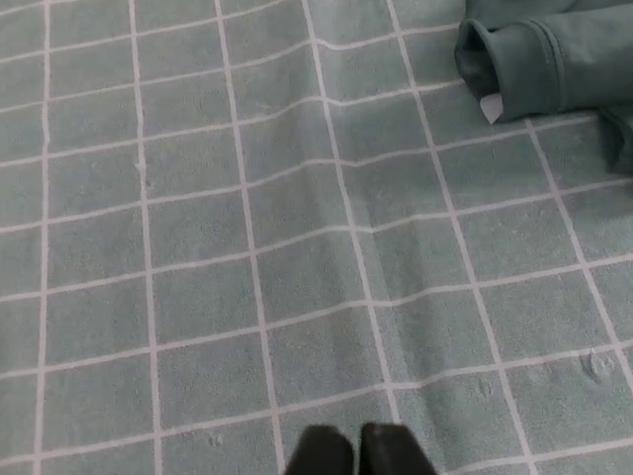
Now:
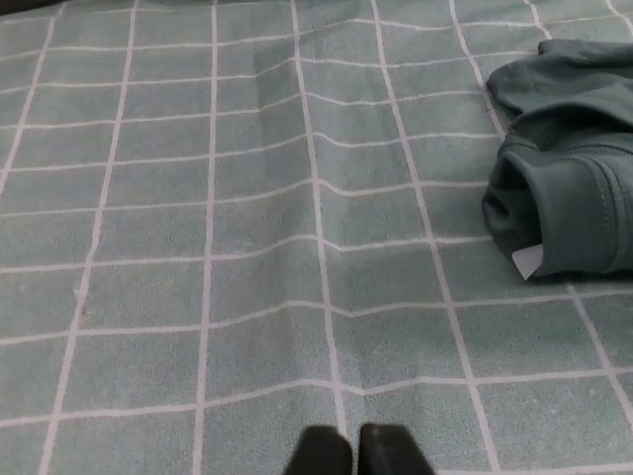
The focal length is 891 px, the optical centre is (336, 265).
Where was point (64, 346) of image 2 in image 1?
[140, 214]
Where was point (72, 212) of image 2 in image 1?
[114, 89]
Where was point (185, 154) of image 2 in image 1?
[196, 19]
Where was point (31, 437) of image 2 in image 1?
[135, 289]
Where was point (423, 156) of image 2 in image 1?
[402, 3]
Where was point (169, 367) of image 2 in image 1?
[223, 224]
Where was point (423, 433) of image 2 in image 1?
[419, 262]
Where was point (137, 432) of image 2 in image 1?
[211, 278]
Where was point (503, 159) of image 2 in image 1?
[469, 24]
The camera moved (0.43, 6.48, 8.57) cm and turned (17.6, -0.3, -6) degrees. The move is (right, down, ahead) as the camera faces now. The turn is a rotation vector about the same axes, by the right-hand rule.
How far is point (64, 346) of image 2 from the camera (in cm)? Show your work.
In image 1: (140, 214)
Lens distortion: small
With the camera's turn undone = (140, 214) rotated by (-17.6, 0.3, 6) degrees = (132, 471)
Parallax in y = 471 - 346 = 125 px
Pixels from centre = 471 - 265 = 206 px
Depth = (focal length * move down - pixels from centre * move ahead) / parallax = (891 * 6.48 - 206 * 8.57) / 125 = (5773.68 - 1765.42) / 125 = 4008.26 / 125 = 32.1 cm
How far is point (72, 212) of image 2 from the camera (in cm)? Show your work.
In image 1: (114, 89)
Lens distortion: small
With the camera's turn undone = (114, 89) rotated by (-17.6, 0.3, 6) degrees = (128, 343)
Parallax in y = 343 - 212 = 131 px
Pixels from centre = 343 - 265 = 78 px
Depth = (focal length * move down - pixels from centre * move ahead) / parallax = (891 * 6.48 - 78 * 8.57) / 131 = (5773.68 - 668.46) / 131 = 5105.22 / 131 = 39.0 cm
